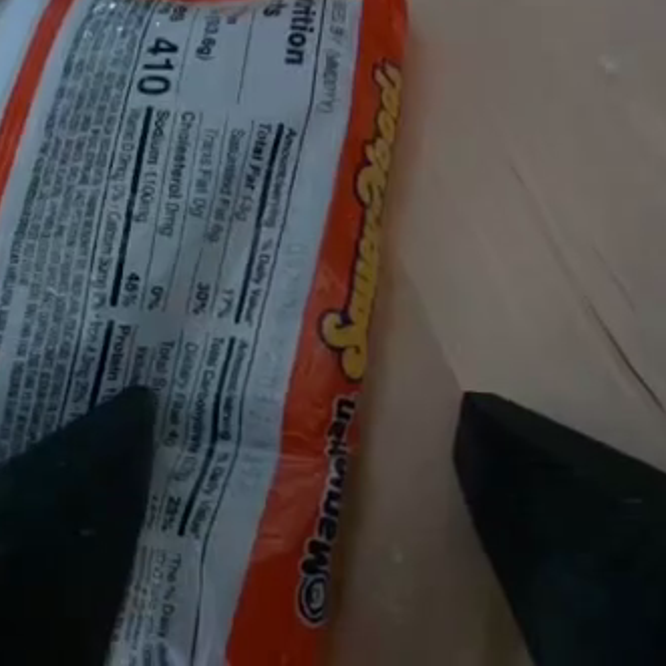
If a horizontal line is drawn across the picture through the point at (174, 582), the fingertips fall above it.
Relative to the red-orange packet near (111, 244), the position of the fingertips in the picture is lower.
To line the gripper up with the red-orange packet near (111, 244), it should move 3.4 cm left and 2.9 cm up.
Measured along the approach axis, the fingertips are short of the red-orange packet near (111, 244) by 0.7 cm.
